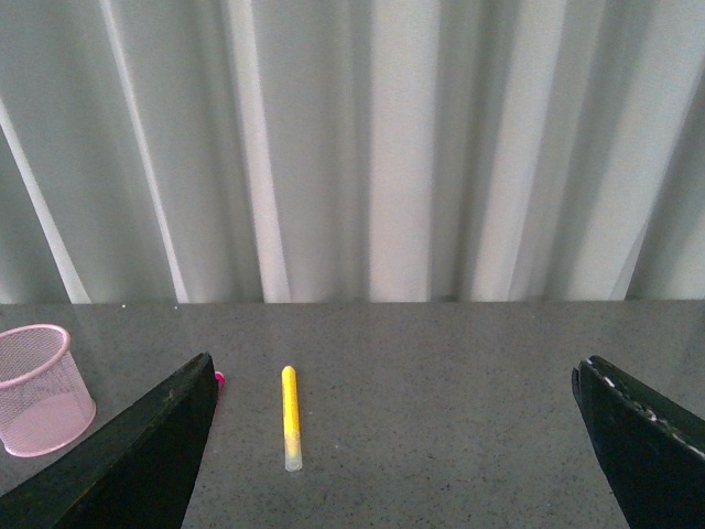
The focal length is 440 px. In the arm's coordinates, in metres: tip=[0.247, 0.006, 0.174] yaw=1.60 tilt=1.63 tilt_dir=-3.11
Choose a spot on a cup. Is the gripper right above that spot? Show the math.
Cup: at (41, 388)
Going straight down, the gripper lands: below the image
Error right in the image ≈ -0.293 m
Error up in the image ≈ 0.218 m
Image right, in the arm's axes = (cos(yaw), sin(yaw)) = (cos(1.60), sin(1.60)) = (-0.029, 1.000)
Image up, in the arm's axes = (-sin(yaw), cos(yaw)) = (-1.000, -0.029)
Move = error right × image right + error up × image up = -0.293 × (-0.029, 1.000) + 0.218 × (-1.000, -0.029) = (-0.210, -0.299) m
New position = tip + move = (0.247, 0.006) + (-0.210, -0.299) = (0.037, -0.293) m
Length of the move = √((-0.210)² + (-0.299)²) = 0.365 m
Lined up (within 0.02 m)? 0.365 ≥ 0.02, so no
